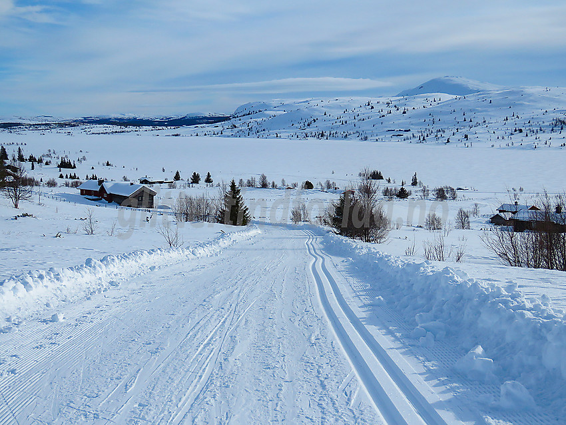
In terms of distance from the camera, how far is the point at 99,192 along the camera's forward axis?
64312 millimetres

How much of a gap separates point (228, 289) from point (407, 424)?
556 cm

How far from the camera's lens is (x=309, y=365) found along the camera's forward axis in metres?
4.31

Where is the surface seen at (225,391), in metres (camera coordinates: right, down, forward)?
(-0.60, 1.88, 3.71)

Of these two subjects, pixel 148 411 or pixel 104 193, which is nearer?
pixel 148 411

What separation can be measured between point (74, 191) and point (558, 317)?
78699 millimetres

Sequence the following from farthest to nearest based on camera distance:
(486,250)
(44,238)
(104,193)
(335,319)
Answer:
(104,193) > (486,250) > (44,238) > (335,319)

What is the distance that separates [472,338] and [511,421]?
1.56 m

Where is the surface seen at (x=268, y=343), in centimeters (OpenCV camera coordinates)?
(-20, 185, 500)

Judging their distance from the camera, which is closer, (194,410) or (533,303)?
(194,410)

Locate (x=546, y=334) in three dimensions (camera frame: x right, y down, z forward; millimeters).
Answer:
(2905, 1348, 3893)

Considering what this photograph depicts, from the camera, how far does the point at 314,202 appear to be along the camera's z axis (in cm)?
6675

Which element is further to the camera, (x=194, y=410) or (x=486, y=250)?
(x=486, y=250)

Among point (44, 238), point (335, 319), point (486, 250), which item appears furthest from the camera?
point (486, 250)

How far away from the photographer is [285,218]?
57.0 meters

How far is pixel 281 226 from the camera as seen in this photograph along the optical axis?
1773 inches

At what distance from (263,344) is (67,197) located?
221 ft

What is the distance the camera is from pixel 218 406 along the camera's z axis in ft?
11.3

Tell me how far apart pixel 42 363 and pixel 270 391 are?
2.95 m

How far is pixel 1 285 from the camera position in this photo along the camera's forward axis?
6402 mm

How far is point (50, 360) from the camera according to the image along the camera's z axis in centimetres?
448

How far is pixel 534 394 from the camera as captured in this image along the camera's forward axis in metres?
3.54

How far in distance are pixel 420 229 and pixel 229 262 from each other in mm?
34285
